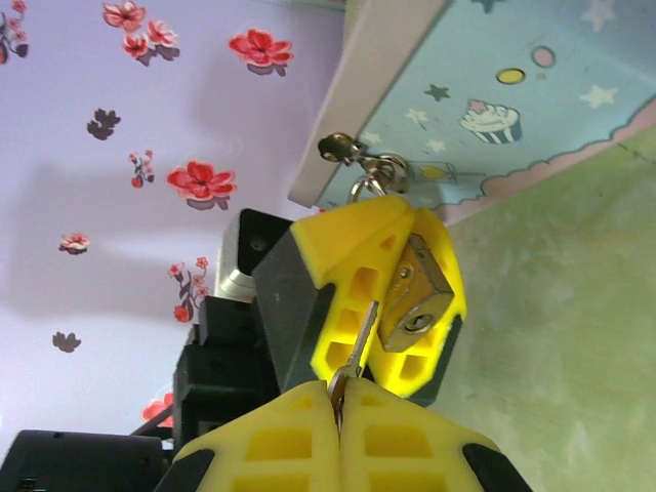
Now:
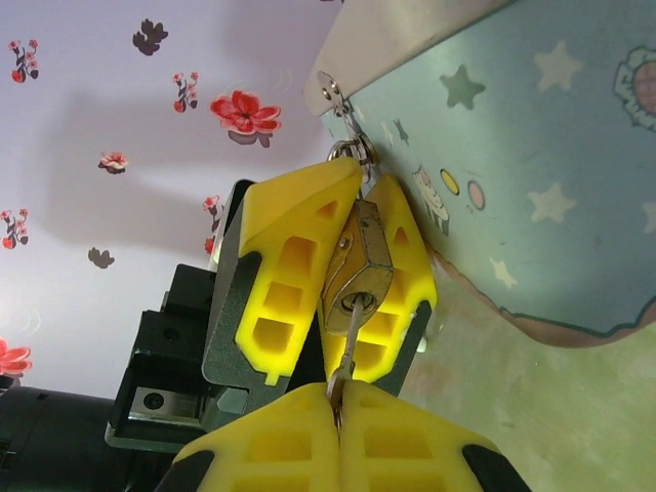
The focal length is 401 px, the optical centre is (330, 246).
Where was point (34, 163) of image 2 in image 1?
out of view
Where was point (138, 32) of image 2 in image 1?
[92, 120]
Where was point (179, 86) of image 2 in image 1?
[135, 164]
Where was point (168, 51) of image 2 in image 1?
[122, 135]
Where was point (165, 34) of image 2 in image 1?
[118, 119]
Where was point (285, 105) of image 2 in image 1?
[238, 169]
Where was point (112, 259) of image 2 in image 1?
[78, 341]
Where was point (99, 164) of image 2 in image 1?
[60, 247]
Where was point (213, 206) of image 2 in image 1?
[179, 273]
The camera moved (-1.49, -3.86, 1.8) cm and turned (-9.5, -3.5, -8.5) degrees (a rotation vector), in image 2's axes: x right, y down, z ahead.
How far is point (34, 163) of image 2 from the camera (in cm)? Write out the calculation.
Match in image 1: out of view, so can't triangulate
Depth ≈ 63.7 cm
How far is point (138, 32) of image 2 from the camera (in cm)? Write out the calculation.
Match in image 1: (92, 120)
Lens distortion: small
Without the rotation = (92, 120) rotated by (9.5, 3.5, 8.5) degrees = (134, 14)
Disparity in y = 14 − 32 = -18 px
Pixels from centre = 14 − 246 = -232 px
Depth = (focal length × move down − pixels from centre × move ahead) / disparity = (401 × (-3.86) − (-232) × 1.8) / (-18) = (-1547.86 − (-417.6)) / (-18) = -1130.26 / (-18) = 62.8 cm
